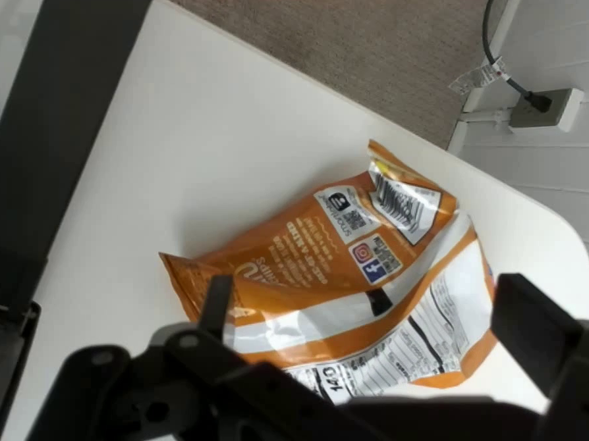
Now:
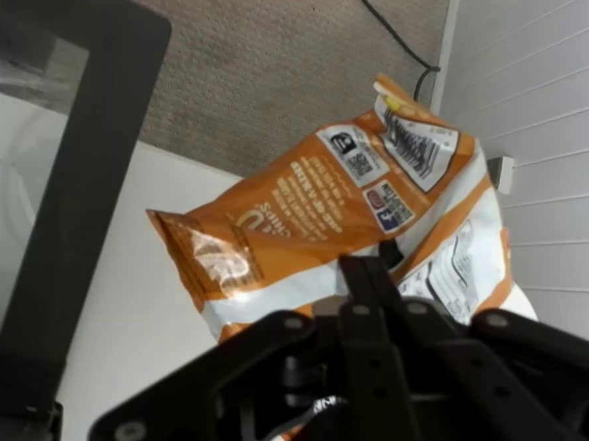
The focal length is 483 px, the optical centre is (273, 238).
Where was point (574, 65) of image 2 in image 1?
out of view
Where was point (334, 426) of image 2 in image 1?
on the gripper
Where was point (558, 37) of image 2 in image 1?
out of view
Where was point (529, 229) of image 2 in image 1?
[580, 174]
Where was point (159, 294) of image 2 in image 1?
[167, 194]
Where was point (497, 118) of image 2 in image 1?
[576, 42]
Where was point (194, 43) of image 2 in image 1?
out of view
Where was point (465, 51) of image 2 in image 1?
out of view
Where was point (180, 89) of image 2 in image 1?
out of view
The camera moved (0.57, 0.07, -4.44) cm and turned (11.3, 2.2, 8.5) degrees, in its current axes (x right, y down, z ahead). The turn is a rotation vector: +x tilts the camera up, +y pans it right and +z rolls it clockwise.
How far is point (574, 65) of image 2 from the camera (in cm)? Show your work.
Match in image 1: out of view, so can't triangulate
Depth by eye: about 93.3 cm
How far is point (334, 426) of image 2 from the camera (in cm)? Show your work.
Match in image 1: it moves with the camera, so can't triangulate
Depth by eye: about 8.8 cm
